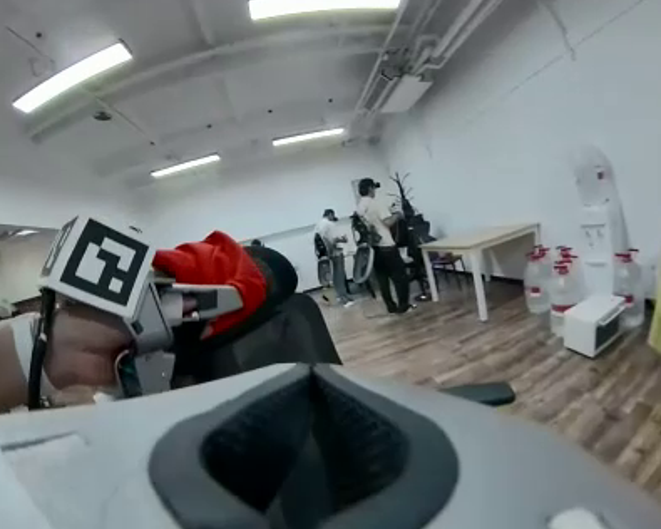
<question>Which is nearer in depth, the spot at pixel (x=281, y=106) or the spot at pixel (x=404, y=46)?</question>
<answer>Between the spot at pixel (x=281, y=106) and the spot at pixel (x=404, y=46), the one that comes first in depth is the spot at pixel (x=404, y=46).</answer>
<question>Can you tell if the spot at pixel (x=220, y=174) is more than 8.7 ft away from the camera?</question>
<answer>yes</answer>
<question>What's the depth to the spot at pixel (x=96, y=168)? Round it.</question>
<answer>The scene depth at the spot at pixel (x=96, y=168) is 12 ft.</answer>
<question>Is the spot at pixel (x=449, y=313) out past 4.4 ft from the camera?</question>
<answer>yes</answer>
<question>Give me the range from the camera to the spot at pixel (x=489, y=171). Round it.</question>
<answer>The camera sees the spot at pixel (x=489, y=171) at a depth of 10 ft.</answer>
